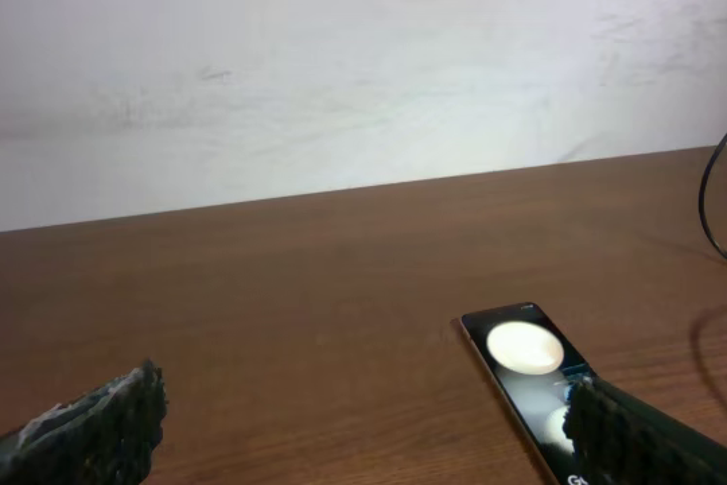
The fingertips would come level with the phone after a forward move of 17.6 centimeters.
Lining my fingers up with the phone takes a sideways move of 11.9 centimeters right.
